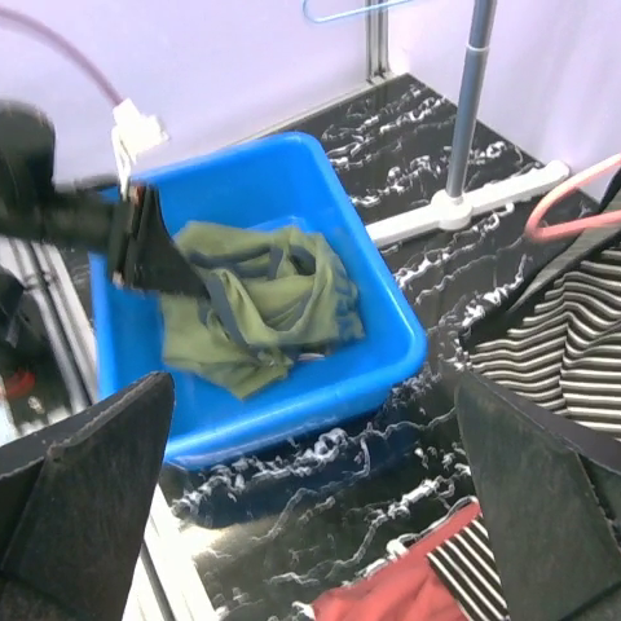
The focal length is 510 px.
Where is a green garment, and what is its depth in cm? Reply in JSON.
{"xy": [283, 296], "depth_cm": 57.1}
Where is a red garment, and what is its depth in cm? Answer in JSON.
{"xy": [405, 591], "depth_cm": 43.0}
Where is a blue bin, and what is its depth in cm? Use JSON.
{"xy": [276, 181], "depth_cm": 70.8}
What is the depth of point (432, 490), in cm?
51.9
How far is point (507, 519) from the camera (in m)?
0.109
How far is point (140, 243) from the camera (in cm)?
43.8
